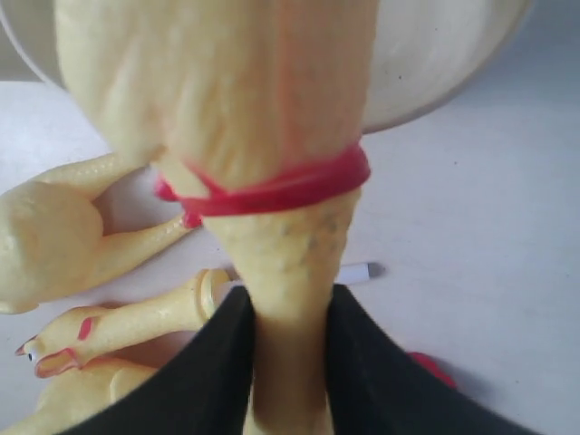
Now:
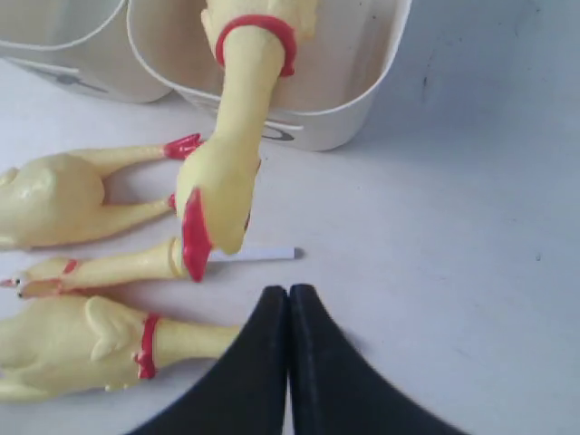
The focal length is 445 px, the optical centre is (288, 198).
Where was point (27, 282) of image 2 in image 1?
[40, 357]
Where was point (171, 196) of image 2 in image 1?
[185, 215]
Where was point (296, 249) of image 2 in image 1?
[371, 265]
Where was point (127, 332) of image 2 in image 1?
hidden
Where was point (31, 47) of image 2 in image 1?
out of view
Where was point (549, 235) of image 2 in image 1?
out of view
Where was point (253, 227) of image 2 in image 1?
hidden
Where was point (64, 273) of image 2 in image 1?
[79, 339]
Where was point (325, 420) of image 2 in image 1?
on the gripper
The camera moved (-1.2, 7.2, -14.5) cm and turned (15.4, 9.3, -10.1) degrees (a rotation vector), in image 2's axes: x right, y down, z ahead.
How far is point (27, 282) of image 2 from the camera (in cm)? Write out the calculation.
Match in image 1: (40, 357)
Lens distortion: small
With the camera's turn undone = (40, 357) rotated by (-15.4, -9.3, 10.1) degrees = (-158, 473)
Disparity in y = 473 - 282 = 191 px
Pixels from centre = 473 - 198 = 275 px
Depth = (focal length * move down - pixels from centre * move ahead) / disparity = (445 * 7.2 - 275 * (-14.5)) / 191 = (3204 - (-3987.5)) / 191 = 7191.5 / 191 = 37.7 cm
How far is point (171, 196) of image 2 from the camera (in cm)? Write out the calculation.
Match in image 1: (185, 215)
Lens distortion: small
With the camera's turn undone = (185, 215) rotated by (-15.4, -9.3, 10.1) degrees = (86, 316)
Disparity in y = 316 - 196 = 120 px
Pixels from centre = 316 - 198 = 118 px
Depth = (focal length * move down - pixels from centre * move ahead) / disparity = (445 * 7.2 - 118 * (-14.5)) / 120 = (3204 - (-1711)) / 120 = 4915 / 120 = 41.0 cm
